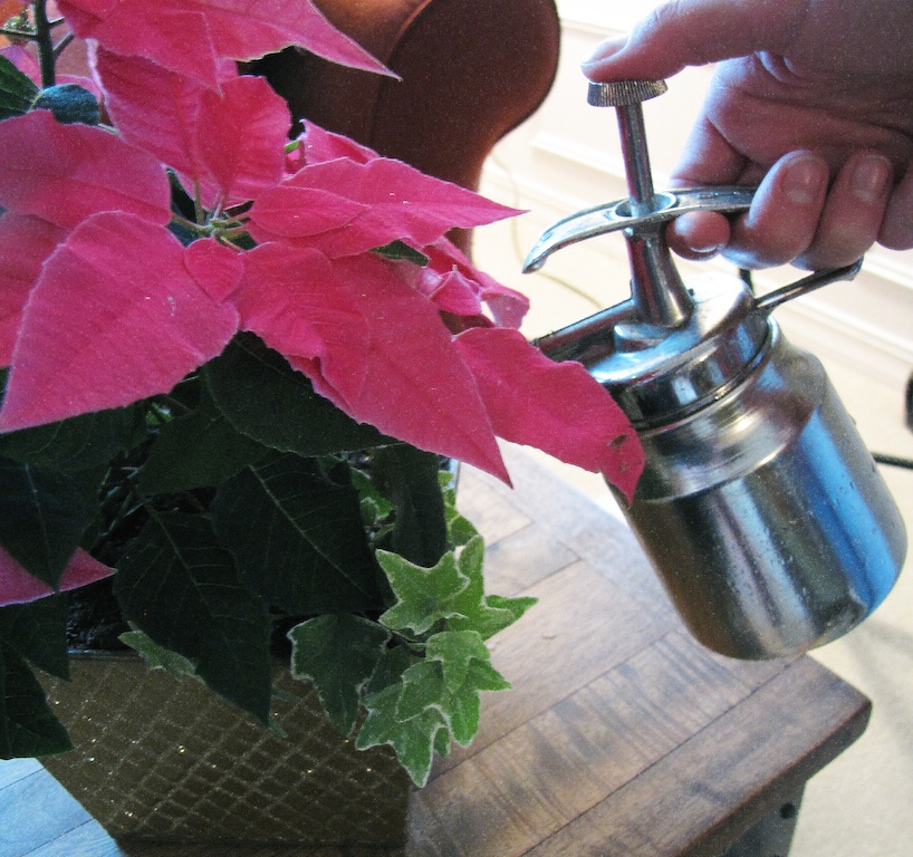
- Estimate how far from the lens the woven basket planter is. In millimeters, please. Format: JSON
- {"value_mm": 546}
- How far back from the lens is the green leaf at column 199, row 608 (millimeters)? Format: JSON
- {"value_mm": 464}
